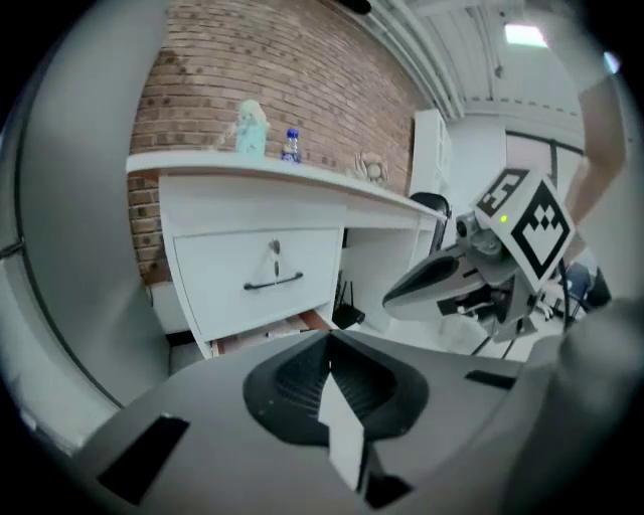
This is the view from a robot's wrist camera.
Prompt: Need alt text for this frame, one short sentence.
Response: Fisheye wrist-camera view of a white desk with drawers against a brick wall, with gripper parts in the foreground.

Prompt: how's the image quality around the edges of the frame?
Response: Dark corners, strong fisheye distortion

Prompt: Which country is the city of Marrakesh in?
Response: Morocco

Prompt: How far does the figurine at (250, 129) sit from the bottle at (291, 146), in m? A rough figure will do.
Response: 0.17 metres.

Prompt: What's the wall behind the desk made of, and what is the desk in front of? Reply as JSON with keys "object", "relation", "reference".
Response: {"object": "white desk", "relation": "in front of", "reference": "brick wall"}

